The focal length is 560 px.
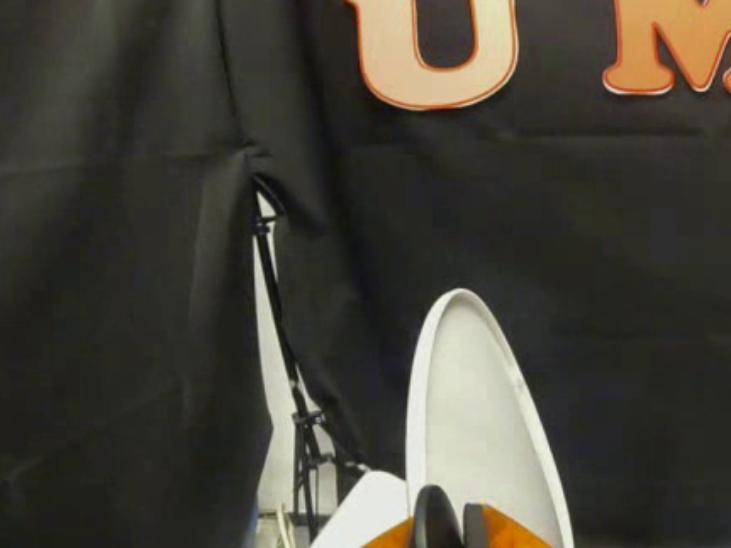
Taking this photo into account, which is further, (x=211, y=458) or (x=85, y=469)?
(x=211, y=458)

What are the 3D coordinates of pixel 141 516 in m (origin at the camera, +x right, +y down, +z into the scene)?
(-0.397, 0.457, 0.806)

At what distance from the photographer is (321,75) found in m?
1.13

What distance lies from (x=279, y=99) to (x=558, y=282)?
740 mm

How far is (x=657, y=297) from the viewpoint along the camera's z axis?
0.96 meters

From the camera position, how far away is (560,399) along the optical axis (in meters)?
1.11

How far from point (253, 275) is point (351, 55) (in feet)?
1.90

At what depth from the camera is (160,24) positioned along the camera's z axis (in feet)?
2.98

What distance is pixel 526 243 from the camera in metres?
1.04

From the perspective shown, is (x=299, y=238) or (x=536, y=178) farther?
(x=299, y=238)

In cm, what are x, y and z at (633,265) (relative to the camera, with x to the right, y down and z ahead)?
(50.4, -2.3, 96.5)

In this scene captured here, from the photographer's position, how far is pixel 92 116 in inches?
30.90

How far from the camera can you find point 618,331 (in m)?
1.02

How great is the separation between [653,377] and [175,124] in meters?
1.10

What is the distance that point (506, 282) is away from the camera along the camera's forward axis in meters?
1.09

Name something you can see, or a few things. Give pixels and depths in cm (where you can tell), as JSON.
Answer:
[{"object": "black cloth wall", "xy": [26, 173], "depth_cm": 67.5}, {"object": "lid", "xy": [480, 413]}]

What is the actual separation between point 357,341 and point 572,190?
2.183 ft

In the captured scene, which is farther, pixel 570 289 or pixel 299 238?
pixel 299 238
